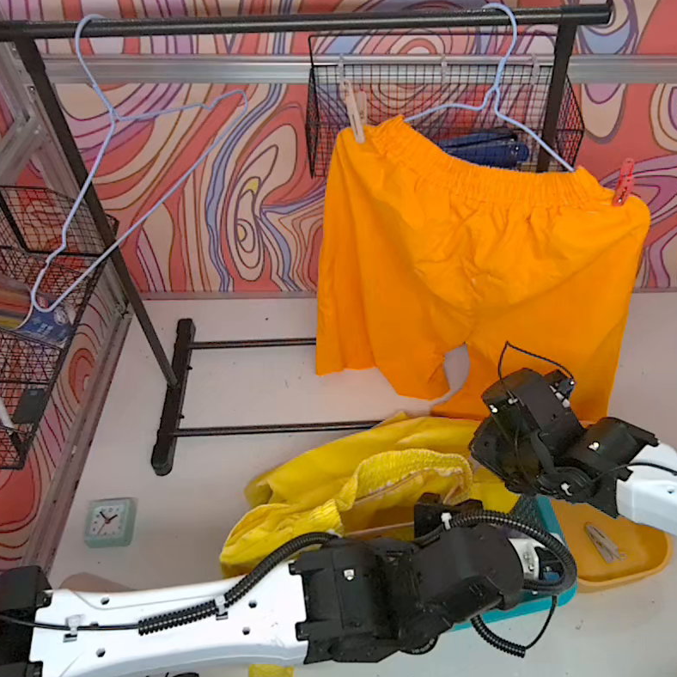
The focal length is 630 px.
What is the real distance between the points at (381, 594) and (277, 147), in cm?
78.1
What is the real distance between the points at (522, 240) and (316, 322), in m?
0.40
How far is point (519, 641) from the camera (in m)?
0.56
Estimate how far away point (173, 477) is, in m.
0.99
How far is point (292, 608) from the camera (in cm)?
45.0
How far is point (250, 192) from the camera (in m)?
1.10
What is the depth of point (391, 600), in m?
0.49
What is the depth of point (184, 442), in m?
1.02
